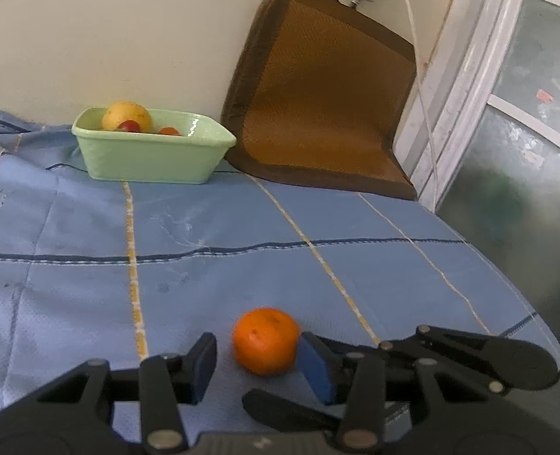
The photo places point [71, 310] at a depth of 15.3 centimetres.
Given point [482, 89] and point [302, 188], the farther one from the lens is point [482, 89].
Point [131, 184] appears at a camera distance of 29.1 centimetres.
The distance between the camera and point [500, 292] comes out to 36.2 centimetres.
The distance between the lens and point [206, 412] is 13.5 centimetres.
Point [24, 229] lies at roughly 19.3 centimetres from the camera.
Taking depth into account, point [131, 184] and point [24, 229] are 11.7 centimetres apart.
